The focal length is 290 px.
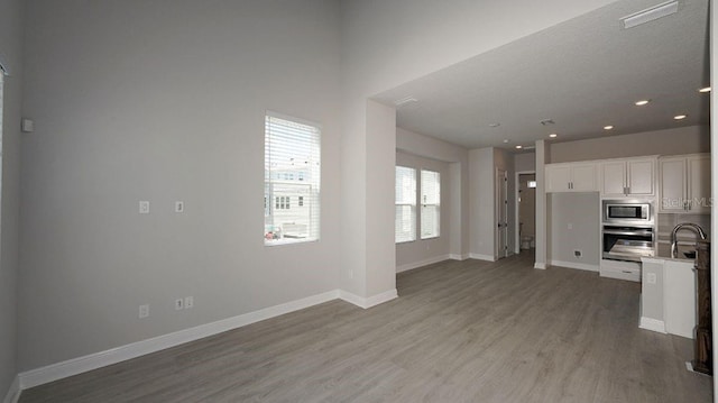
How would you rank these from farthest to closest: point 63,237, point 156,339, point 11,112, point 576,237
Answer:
point 576,237 → point 156,339 → point 63,237 → point 11,112

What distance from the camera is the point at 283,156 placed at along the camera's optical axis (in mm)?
3840

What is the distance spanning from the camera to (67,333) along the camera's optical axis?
241cm

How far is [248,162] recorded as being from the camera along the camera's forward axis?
11.3ft

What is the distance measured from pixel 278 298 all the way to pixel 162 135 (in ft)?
7.53

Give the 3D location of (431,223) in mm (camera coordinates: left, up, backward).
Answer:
(-1765, -547, -7031)

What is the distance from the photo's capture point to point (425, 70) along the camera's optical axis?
10.7 ft

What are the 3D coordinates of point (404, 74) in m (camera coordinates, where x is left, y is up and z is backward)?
(-0.55, 1.54, -3.50)

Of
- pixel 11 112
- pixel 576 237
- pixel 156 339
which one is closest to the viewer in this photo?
pixel 11 112

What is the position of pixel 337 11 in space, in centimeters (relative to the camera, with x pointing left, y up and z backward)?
(34, 293, -445)

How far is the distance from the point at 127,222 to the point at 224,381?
167cm

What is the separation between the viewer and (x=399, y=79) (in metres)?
3.56

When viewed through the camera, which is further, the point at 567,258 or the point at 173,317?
the point at 567,258

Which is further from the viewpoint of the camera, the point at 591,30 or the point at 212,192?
the point at 212,192

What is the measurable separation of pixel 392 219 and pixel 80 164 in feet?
11.7

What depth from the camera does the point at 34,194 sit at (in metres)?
2.26

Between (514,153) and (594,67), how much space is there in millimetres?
5606

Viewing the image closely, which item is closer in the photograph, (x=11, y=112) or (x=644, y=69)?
(x=11, y=112)

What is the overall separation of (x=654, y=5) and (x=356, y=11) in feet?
11.0

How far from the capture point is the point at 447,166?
755 cm

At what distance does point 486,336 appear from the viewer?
10.4ft

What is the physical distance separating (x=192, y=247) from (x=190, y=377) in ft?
4.01

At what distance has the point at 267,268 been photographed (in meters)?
3.65
